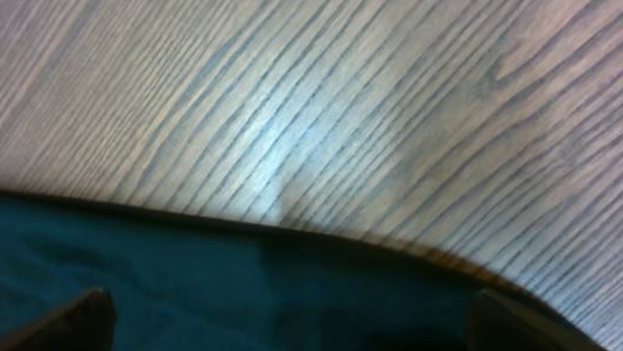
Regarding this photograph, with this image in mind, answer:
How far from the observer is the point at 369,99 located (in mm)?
201

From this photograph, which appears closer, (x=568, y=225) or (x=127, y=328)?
(x=568, y=225)

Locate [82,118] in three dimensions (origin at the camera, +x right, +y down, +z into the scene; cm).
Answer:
(-14.4, -3.6, 22.7)

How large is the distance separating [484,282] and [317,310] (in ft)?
0.293

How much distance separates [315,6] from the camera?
0.202m

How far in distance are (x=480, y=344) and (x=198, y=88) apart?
185 millimetres

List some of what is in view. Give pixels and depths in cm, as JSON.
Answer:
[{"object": "dark fabric", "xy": [211, 300], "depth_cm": 22.3}]

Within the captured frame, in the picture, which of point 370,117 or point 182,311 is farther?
point 182,311

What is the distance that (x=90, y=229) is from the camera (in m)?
0.229

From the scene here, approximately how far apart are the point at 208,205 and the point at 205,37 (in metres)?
0.097

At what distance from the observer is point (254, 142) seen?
0.212 m

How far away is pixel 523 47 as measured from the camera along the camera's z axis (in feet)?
0.618

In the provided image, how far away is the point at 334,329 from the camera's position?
0.217 meters

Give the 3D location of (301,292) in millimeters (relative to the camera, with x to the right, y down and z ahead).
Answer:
(-6, 66, 214)

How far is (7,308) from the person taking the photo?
0.248m

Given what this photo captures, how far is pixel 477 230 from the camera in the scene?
7.80 inches

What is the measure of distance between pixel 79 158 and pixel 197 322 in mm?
127

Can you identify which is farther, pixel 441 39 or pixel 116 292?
pixel 116 292
